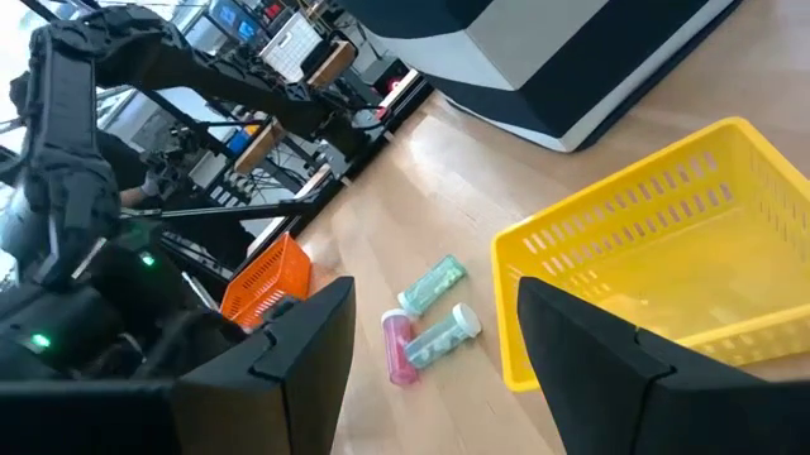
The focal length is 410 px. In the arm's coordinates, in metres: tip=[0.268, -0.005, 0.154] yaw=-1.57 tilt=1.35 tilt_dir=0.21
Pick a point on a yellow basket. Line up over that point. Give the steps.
Yellow basket: pixel (673, 244)
Where the gripper would land: below the picture
Offset right in the picture ~ 0.059 m
Offset up in the picture ~ 0.118 m
Picture right, in the arm's axes = (cos(yaw), sin(yaw)) = (cos(-1.57), sin(-1.57)) = (0.001, -1.000)
Picture up, in the arm's axes = (-sin(yaw), cos(yaw)) = (1.000, 0.001)
Move = offset right * picture right + offset up * picture up = 0.059 * (0.001, -1.000) + 0.118 * (1.000, 0.001) = (0.118, -0.059) m
New position = tip + move = (0.268, -0.005) + (0.118, -0.059) = (0.386, -0.064) m
Distance to move = sqrt(0.118**2 + (-0.059)**2) = 0.132 m
Lined up already (within 0.02 m)? 0.132 >= 0.02, so no
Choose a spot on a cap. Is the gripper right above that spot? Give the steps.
Cap: pixel (465, 316)
Where the gripper would land: below the picture
Offset right in the picture ~ -0.086 m
Offset up in the picture ~ 0.129 m
Picture right, in the arm's axes = (cos(yaw), sin(yaw)) = (cos(-1.57), sin(-1.57)) = (0.001, -1.000)
Picture up, in the arm's axes = (-sin(yaw), cos(yaw)) = (1.000, 0.001)
Move = offset right * picture right + offset up * picture up = -0.086 * (0.001, -1.000) + 0.129 * (1.000, 0.001) = (0.129, 0.086) m
New position = tip + move = (0.268, -0.005) + (0.129, 0.086) = (0.397, 0.081) m
Distance to move = sqrt(0.129**2 + 0.086**2) = 0.155 m
Lined up (within 0.02 m)? 0.155 >= 0.02, so no
